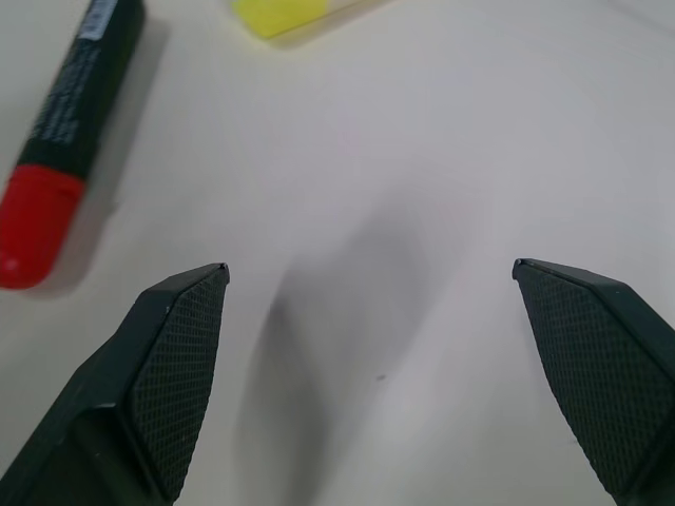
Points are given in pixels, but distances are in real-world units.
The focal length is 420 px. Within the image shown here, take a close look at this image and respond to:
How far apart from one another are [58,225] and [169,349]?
0.072m

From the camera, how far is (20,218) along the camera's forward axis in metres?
0.108

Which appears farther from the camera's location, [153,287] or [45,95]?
[45,95]

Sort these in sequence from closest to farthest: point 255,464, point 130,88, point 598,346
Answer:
point 598,346, point 255,464, point 130,88

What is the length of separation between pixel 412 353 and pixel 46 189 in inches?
4.40

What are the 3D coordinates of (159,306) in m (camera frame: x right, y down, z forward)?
(-0.029, 0.009, 0.069)

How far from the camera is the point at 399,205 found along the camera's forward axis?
140 millimetres

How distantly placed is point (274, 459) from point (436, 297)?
0.063 m

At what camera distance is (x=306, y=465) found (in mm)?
103

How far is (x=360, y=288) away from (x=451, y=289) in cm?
2.8

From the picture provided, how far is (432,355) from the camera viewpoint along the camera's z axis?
4.61 inches

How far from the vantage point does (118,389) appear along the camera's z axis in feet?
0.183

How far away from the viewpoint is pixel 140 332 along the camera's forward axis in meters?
0.064

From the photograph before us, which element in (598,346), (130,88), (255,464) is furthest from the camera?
(130,88)

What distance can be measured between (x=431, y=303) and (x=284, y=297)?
0.144 ft

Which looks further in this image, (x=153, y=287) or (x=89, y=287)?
(x=89, y=287)

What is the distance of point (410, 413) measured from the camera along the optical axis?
110 mm

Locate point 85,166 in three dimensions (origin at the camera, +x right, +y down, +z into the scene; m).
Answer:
(-0.075, -0.026, 0.125)

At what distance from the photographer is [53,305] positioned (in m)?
0.111

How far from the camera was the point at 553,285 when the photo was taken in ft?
0.279

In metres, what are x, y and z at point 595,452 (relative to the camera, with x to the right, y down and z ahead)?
(0.045, 0.035, 0.071)

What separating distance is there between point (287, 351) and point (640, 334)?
0.265 feet

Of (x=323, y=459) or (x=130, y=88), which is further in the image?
(x=130, y=88)
